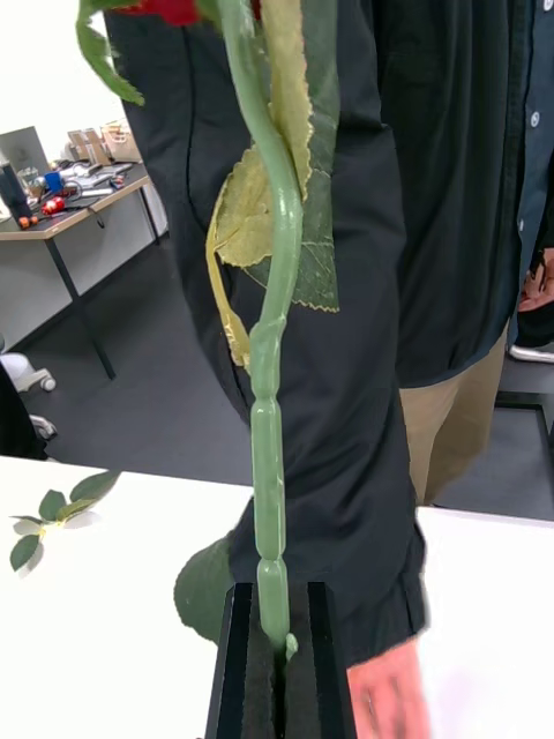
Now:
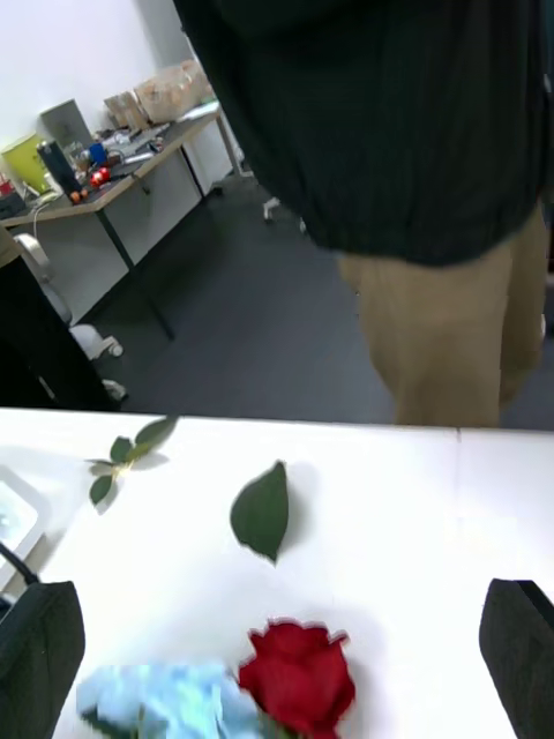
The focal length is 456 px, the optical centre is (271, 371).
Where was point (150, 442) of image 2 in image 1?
[87, 500]
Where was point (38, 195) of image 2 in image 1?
out of view
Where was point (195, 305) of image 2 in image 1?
[139, 344]
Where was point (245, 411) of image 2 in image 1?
[183, 460]
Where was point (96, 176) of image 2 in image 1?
[49, 204]
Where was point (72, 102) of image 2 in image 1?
[31, 128]
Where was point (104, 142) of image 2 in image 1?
[61, 172]
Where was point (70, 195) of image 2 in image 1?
[19, 220]
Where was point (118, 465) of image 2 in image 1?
[47, 524]
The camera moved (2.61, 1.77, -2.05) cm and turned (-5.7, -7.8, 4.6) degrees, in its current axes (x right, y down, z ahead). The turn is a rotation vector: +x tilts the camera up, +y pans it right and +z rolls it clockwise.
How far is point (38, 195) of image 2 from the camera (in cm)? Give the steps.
Match in image 1: out of view, so can't triangulate
Depth ≈ 221.7 cm
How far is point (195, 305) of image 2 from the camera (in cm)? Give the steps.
Match in image 1: (139, 344)
Lens distortion: small
Without the rotation = (139, 344) rotated by (5.7, 7.8, -4.6) degrees = (200, 308)
Parallax in x = 200 - 195 = 5 px, too small to triangulate
Depth ≈ 239.7 cm
